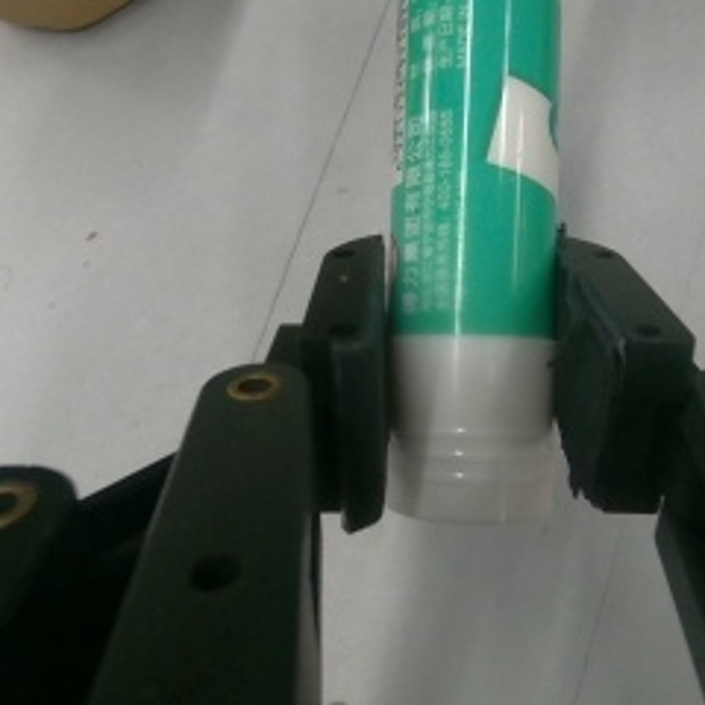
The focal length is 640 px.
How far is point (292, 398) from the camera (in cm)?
6.8
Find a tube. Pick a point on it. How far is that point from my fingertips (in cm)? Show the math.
Where the fingertips would meet: pixel (451, 325), depth ~ 10.8 cm
Tube: pixel (477, 48), depth ~ 8.1 cm
Forward = object depth - fingertip depth = 8.1 - 10.8 = -2.7 cm
Right of the fingertips ~ 0.2 cm
Down from the fingertips ~ -3.4 cm
Total distance = sqrt(forward**2 + right**2 + down**2) = sqrt((-2.7)**2 + 0.2**2 + (-3.4)**2) = 4.3 cm
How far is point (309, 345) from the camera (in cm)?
7.2
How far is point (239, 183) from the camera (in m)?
0.16
